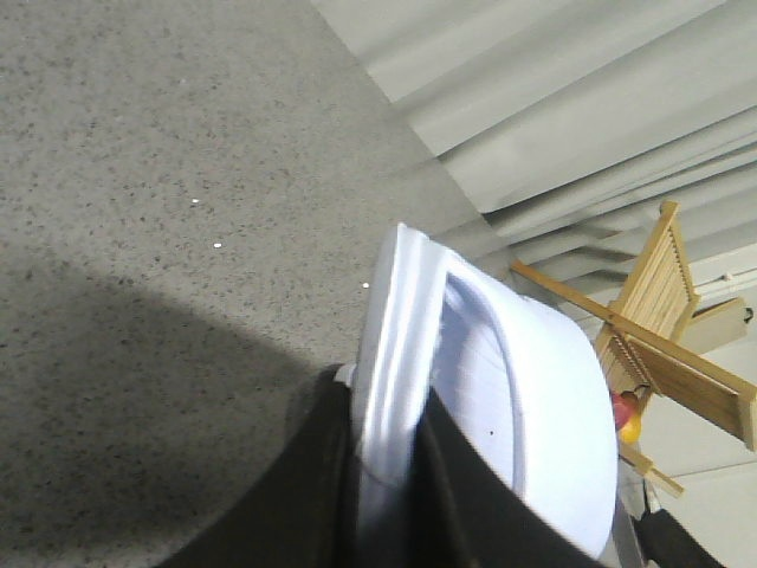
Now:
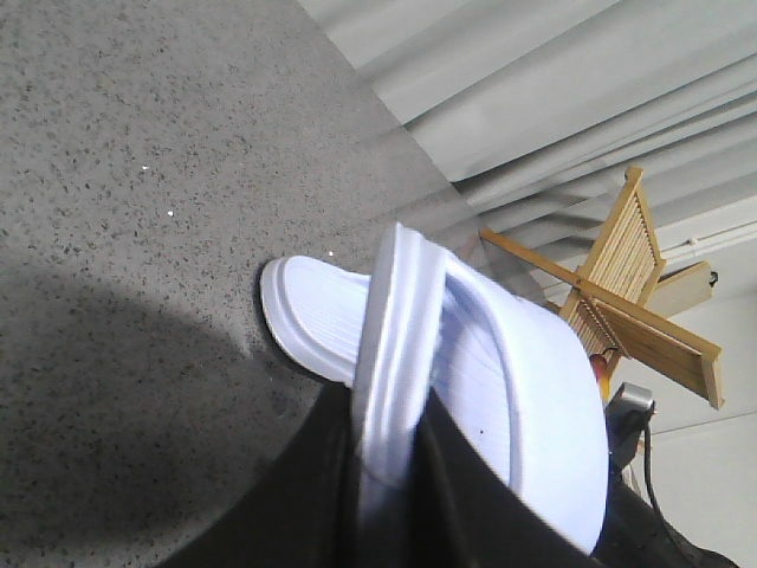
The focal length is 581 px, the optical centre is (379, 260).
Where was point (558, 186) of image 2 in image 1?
[591, 219]
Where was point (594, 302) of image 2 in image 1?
[626, 337]
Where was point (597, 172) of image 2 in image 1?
[632, 205]
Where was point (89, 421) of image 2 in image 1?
[137, 450]
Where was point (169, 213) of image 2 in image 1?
[216, 245]
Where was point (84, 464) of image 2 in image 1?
[132, 493]
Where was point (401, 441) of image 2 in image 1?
moved
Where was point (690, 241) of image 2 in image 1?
[724, 277]
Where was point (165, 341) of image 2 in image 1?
[209, 371]
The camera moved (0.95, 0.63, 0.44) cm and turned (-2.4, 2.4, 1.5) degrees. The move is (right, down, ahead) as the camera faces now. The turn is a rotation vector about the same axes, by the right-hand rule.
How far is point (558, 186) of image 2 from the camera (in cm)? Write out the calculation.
Same point in image 1: (591, 219)
Lens distortion: small
With the camera's turn undone = (591, 219) rotated by (2.4, -2.4, -1.5) degrees = (563, 190)
Disparity in x = 563 - 558 = 5 px, too small to triangulate
Estimated depth ≈ 104.3 cm
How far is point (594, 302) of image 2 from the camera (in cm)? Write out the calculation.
Same point in image 1: (626, 337)
Lens distortion: small
With the camera's turn undone = (626, 337) rotated by (2.4, -2.4, -1.5) degrees = (598, 305)
Disparity in x = 598 - 594 = 4 px, too small to triangulate
Estimated depth ≈ 91.4 cm
